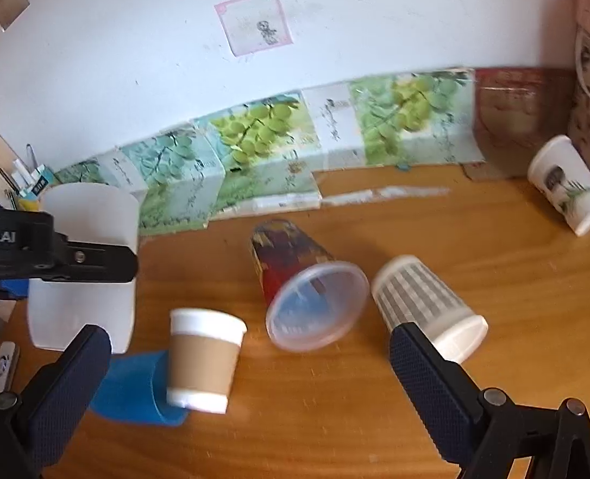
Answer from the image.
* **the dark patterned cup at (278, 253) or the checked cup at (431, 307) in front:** the checked cup
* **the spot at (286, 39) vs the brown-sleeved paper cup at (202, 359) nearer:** the brown-sleeved paper cup at (202, 359)
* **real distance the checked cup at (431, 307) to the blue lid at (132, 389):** 25.4 centimetres
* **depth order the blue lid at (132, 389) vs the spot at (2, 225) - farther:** the blue lid at (132, 389)
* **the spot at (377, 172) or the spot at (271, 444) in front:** the spot at (271, 444)
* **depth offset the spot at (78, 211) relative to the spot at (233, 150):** -32.0 centimetres
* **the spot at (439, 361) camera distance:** 8.7 centimetres
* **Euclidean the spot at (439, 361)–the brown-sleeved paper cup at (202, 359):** 21.7 centimetres
